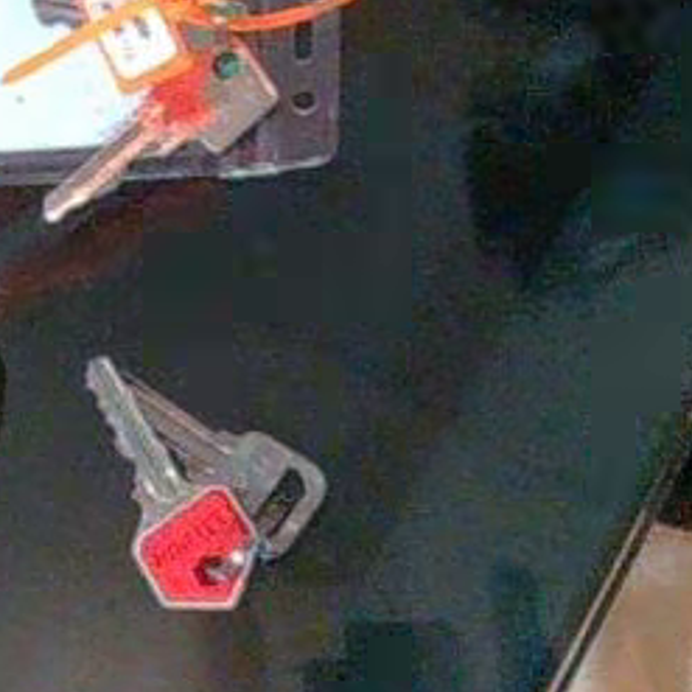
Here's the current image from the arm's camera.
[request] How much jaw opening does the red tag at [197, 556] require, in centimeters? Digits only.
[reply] 2.2
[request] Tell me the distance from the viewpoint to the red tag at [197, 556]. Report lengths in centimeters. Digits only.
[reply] 20.8
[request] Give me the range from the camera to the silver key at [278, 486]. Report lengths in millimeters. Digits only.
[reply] 213
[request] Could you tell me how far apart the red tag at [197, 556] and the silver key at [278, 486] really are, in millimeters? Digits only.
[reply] 20
